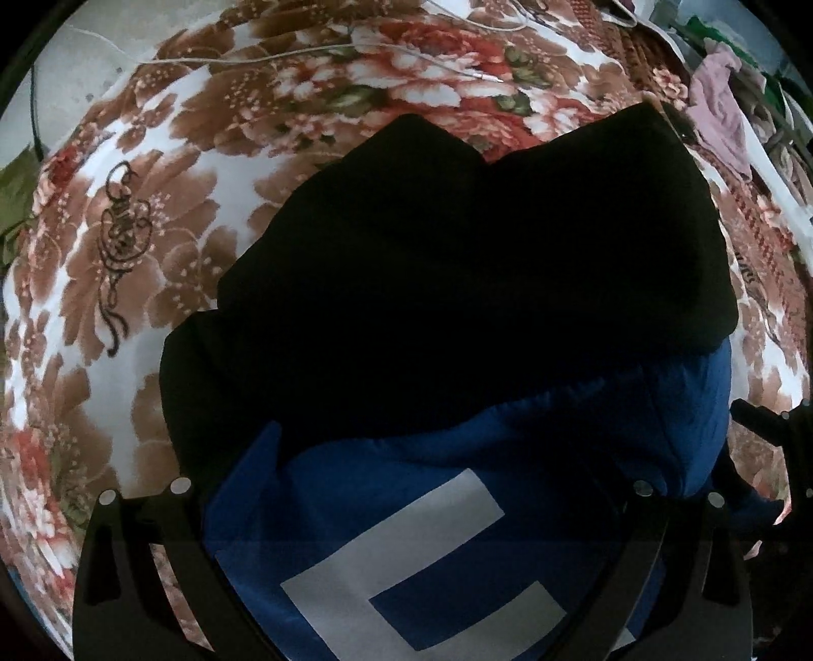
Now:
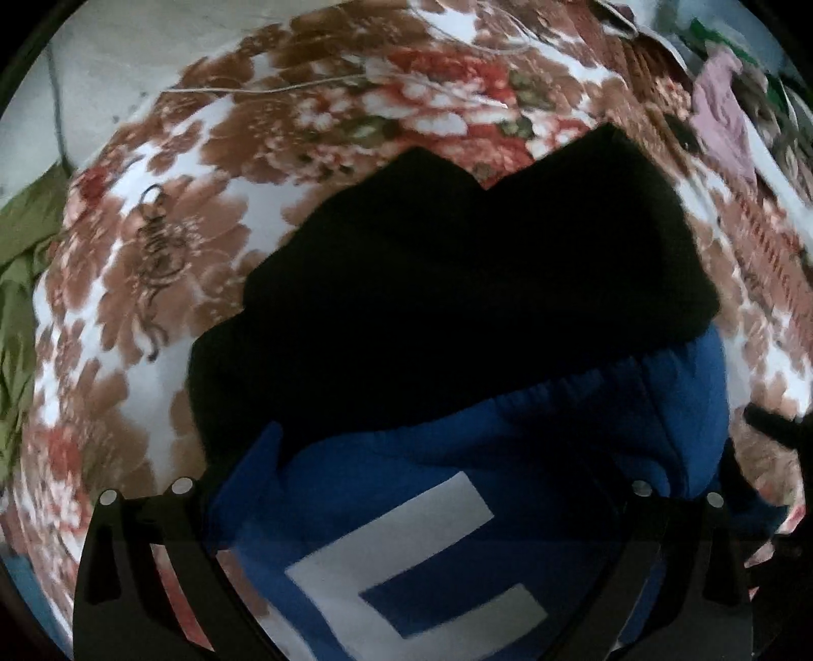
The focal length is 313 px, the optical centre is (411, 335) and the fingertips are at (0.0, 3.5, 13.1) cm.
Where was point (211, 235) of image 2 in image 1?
[177, 213]
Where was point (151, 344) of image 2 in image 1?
[111, 337]
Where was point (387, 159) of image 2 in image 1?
[372, 129]
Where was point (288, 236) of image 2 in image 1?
[264, 214]
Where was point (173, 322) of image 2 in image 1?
[134, 310]
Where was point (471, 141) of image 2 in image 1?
[465, 113]
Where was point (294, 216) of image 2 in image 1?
[267, 189]
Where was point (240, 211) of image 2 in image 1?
[209, 185]
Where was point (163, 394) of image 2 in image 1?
[124, 394]
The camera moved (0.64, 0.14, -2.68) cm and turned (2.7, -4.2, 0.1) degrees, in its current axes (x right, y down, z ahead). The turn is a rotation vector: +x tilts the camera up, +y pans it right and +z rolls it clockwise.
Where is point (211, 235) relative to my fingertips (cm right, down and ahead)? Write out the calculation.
In image 1: (177, 213)
Lens distortion: too large to triangulate
Estimated depth: about 22.7 cm
Right of the camera: about -17.9 cm
Down from the camera: about -8.9 cm
Offset = (right, down, depth) - fingertips = (-17.9, -8.9, 22.7) - (0.0, 3.5, 13.1) = (-17.9, -12.4, 9.6) cm
Between the fingers? no
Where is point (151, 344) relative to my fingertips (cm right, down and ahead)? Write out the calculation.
In image 1: (111, 337)
Lens distortion: too large to triangulate
Estimated depth: about 19.2 cm
Right of the camera: about -21.6 cm
Down from the camera: about 0.8 cm
Offset = (right, down, depth) - fingertips = (-21.6, 0.8, 19.2) - (0.0, 3.5, 13.1) = (-21.6, -2.7, 6.1) cm
Between the fingers? no
